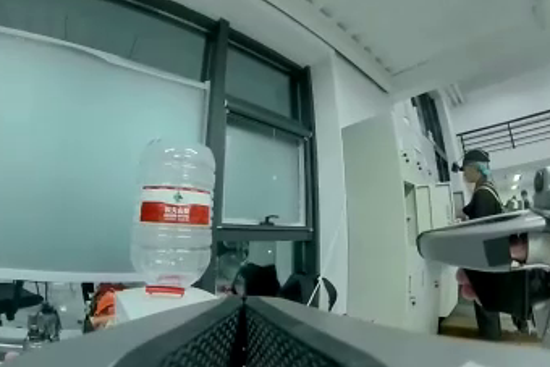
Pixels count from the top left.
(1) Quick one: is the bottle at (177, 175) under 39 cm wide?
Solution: yes
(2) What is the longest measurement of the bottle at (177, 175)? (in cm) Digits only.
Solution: 40.9
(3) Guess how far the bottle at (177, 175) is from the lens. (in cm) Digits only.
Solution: 64.8
